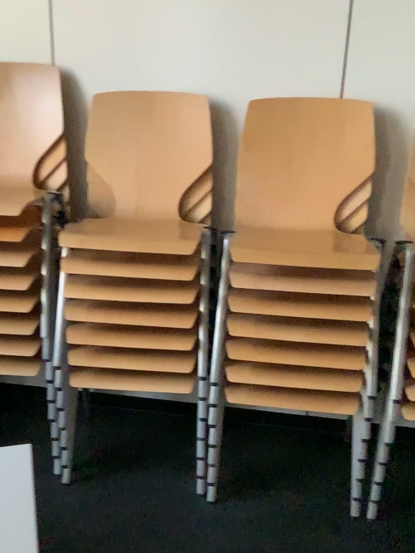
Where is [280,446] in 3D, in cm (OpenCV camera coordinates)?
(29, 66, 270)

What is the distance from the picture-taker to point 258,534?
222 cm

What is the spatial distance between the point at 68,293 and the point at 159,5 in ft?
3.34

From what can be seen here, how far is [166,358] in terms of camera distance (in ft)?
7.25

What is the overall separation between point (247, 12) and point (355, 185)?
2.20 ft

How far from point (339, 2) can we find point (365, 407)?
4.22 ft

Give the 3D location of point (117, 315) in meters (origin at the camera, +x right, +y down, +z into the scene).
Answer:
(-0.28, 0.12, 2.14)

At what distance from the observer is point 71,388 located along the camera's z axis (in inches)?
91.4

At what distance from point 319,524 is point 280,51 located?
157 cm

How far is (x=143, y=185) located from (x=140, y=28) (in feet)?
1.73

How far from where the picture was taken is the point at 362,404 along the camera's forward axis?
2.17 metres

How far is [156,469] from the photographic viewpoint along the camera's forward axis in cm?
253

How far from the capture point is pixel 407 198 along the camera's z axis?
2.34 m

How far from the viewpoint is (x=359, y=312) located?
7.02ft

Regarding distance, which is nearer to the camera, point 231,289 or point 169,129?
point 231,289

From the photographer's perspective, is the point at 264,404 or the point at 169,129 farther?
the point at 169,129

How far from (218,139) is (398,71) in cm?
63

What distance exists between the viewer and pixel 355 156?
7.64 ft

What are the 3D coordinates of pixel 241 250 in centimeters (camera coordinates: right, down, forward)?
(11, -8, 217)

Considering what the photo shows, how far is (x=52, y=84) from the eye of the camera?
95.9 inches
